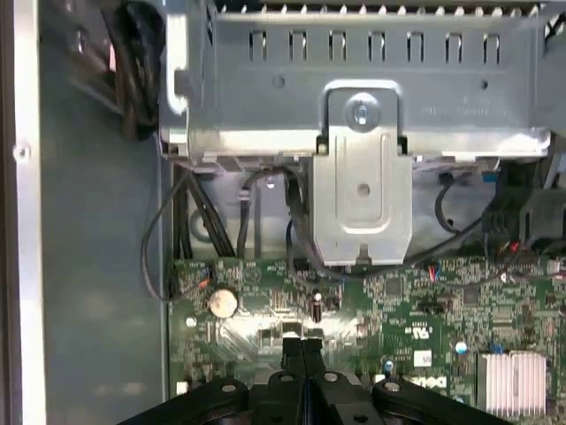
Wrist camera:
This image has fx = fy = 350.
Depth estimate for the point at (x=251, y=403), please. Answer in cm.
10.3 cm.
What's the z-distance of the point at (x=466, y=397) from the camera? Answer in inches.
10.2 in.
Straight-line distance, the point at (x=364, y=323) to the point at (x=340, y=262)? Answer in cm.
10.6 cm.
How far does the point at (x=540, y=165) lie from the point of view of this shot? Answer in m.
0.179 m.
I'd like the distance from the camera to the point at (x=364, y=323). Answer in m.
0.255 m.
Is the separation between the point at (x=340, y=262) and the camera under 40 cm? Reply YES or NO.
YES.
